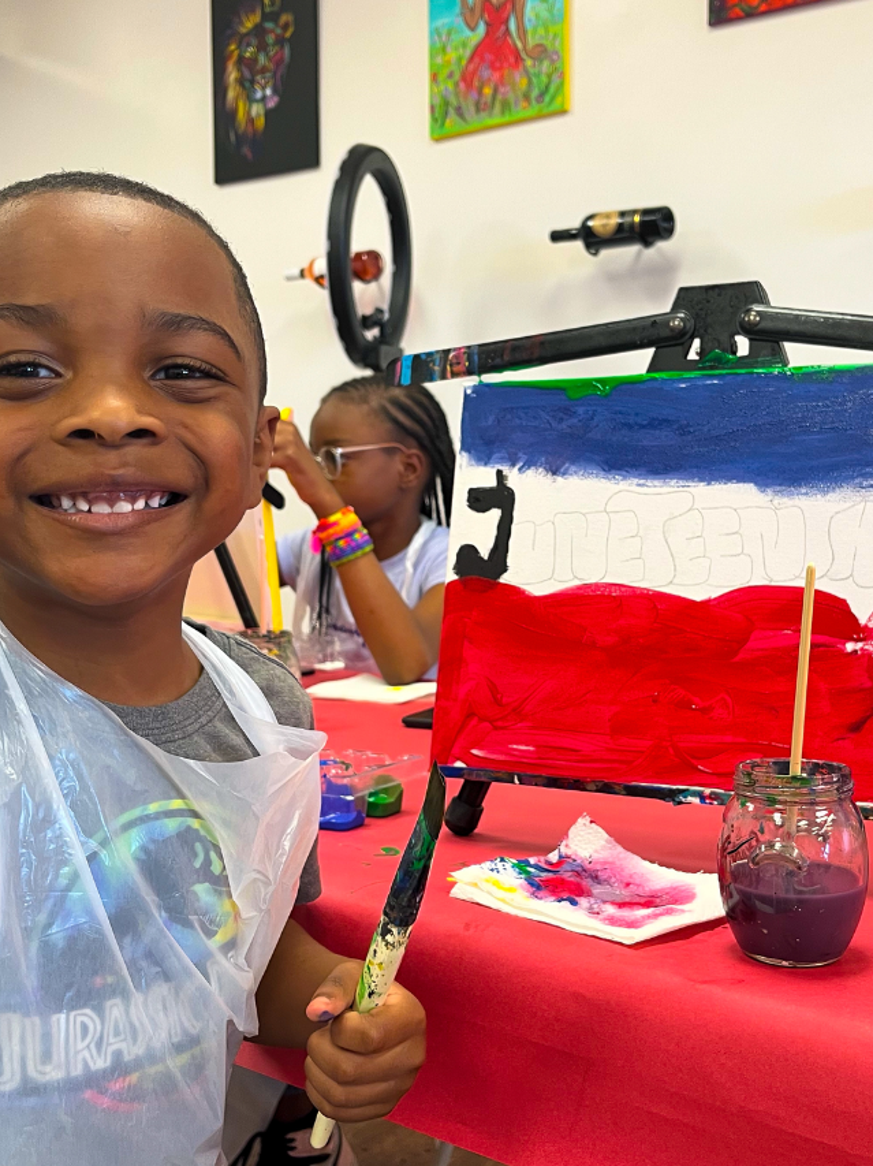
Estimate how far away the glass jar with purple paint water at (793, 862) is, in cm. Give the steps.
Edge pixels: (805, 758), (805, 967)
Physical span ≈ 12.7 cm
Span in pixels = 967 − 758 = 209 px
Focal length ≈ 1170 px
Distance = focal length × physical span ÷ span in pixels = 1170 × 12.7 ÷ 209 = 71.1 cm
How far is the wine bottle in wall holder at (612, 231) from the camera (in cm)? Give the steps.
Edge pixels: (550, 240), (674, 221)
Physical span ≈ 26.2 cm
Span in pixels = √((674 − 550)² + (240 − 221)²) = 125 px
Distance = focal length × physical span ÷ span in pixels = 1170 × 26.2 ÷ 125 = 245.2 cm
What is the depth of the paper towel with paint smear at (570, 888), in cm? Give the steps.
Edge pixels: (451, 874), (723, 913)
Physical span ≈ 19.6 cm
Span in pixels = √((723 − 451)² + (913 − 874)²) = 275 px
Distance = focal length × physical span ÷ span in pixels = 1170 × 19.6 ÷ 275 = 83.4 cm
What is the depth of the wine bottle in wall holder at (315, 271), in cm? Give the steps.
Edge pixels: (284, 276), (385, 264)
Physical span ≈ 25.1 cm
Span in pixels = √((385 − 284)² + (276 − 264)²) = 102 px
Distance = focal length × physical span ÷ span in pixels = 1170 × 25.1 ÷ 102 = 287.9 cm
